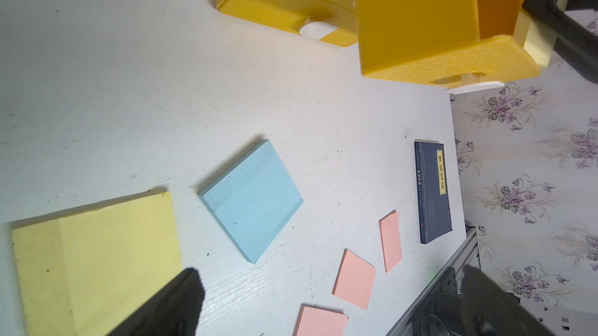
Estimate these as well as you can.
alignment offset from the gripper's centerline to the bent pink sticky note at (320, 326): left: 2.0 centimeters and down: 23.0 centimeters
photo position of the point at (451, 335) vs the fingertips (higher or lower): lower
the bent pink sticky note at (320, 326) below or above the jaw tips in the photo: below
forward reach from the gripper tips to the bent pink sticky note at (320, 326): 10.9 centimeters
